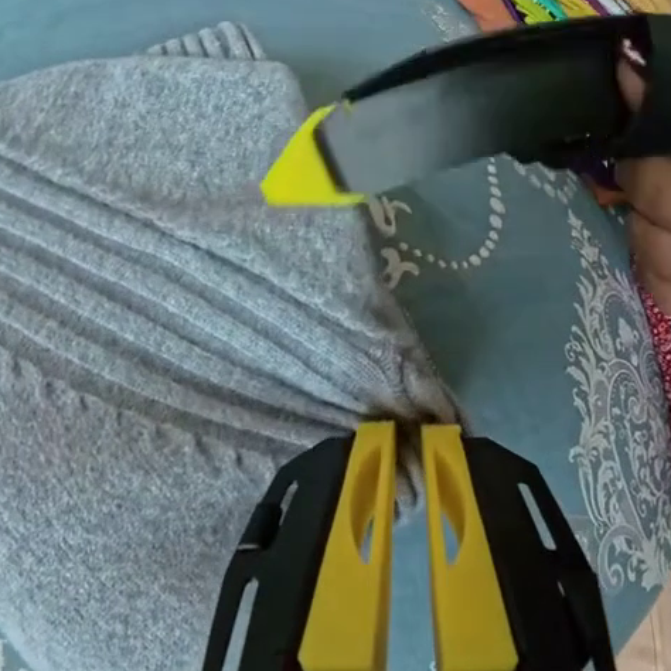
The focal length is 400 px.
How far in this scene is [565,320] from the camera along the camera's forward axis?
0.430m

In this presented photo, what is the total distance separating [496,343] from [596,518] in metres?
0.248

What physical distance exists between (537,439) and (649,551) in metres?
0.290

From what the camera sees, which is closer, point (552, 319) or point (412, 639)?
point (412, 639)

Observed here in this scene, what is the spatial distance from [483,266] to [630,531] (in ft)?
1.282

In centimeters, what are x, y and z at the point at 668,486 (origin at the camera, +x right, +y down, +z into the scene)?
(50.7, 20.2, 43.3)

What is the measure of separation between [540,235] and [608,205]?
24.1 cm

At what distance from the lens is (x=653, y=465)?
0.430 m

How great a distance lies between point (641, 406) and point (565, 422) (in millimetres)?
196

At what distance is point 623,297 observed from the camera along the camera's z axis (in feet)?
1.652

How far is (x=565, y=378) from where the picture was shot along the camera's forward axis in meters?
0.401

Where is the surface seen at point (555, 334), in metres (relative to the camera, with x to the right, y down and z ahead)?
(0.250, -0.011, 0.416)

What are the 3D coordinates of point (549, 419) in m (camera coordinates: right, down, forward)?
(0.227, 0.081, 0.374)

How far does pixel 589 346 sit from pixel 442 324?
23.4 cm

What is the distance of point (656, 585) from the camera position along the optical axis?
1.193 feet

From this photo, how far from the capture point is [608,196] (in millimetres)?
548

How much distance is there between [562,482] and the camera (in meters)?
0.356

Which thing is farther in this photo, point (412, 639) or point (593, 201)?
point (593, 201)

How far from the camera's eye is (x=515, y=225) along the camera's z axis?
446 mm

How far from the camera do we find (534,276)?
43.0 cm
